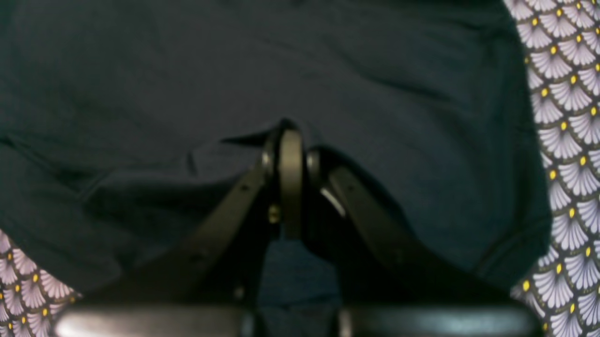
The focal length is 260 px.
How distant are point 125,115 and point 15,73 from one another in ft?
0.390

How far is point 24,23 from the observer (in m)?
0.238

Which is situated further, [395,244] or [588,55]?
[588,55]

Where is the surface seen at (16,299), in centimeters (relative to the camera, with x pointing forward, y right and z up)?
(18.1, -20.5, -9.5)

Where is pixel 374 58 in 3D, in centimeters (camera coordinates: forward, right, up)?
(21.1, 6.1, 9.1)

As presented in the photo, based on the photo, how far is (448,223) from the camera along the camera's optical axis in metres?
0.178

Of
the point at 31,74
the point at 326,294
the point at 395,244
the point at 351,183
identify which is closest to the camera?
the point at 395,244

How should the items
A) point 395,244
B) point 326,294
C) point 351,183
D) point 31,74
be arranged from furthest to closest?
point 31,74
point 326,294
point 351,183
point 395,244

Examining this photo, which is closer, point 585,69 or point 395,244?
point 395,244

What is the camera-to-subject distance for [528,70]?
201 millimetres

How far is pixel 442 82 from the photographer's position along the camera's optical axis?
20.2cm

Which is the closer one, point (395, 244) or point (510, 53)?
point (395, 244)

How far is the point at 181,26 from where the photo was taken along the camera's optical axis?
0.228 m

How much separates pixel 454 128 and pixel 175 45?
24.1 centimetres

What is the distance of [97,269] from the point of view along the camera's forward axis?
17.4 cm

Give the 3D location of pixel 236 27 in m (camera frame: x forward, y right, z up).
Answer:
(0.225, -0.056, 0.124)

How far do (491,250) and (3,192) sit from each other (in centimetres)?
36.7

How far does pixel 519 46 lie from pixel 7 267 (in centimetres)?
43.1

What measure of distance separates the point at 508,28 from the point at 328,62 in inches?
5.99

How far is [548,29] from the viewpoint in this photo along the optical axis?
210mm

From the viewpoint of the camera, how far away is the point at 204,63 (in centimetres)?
21.9

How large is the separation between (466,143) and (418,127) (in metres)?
0.036

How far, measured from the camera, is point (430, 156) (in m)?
0.189
